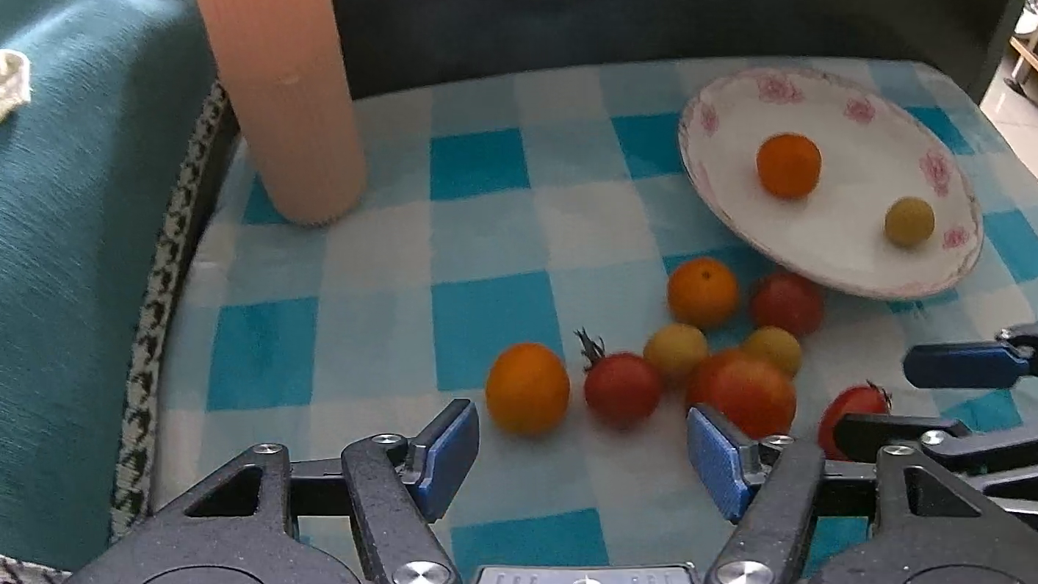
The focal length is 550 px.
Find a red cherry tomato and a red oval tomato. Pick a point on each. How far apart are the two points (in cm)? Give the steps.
Red cherry tomato: pixel (623, 388), depth ≈ 20.1 cm
Red oval tomato: pixel (837, 411), depth ≈ 19.7 cm
Difference in the image plane ≈ 8.6 cm
Depth difference = 20.1 − 19.7 = 0.4 cm
Straight-line distance = √(difference in the image plane² + depth difference²) = √(8.6² + 0.4²) = 8.6 cm
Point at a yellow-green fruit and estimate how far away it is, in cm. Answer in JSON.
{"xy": [909, 221], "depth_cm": 25.4}
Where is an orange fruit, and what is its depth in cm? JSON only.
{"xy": [527, 388], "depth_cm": 19.3}
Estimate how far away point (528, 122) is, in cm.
32.4
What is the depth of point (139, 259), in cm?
18.5
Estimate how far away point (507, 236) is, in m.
0.269
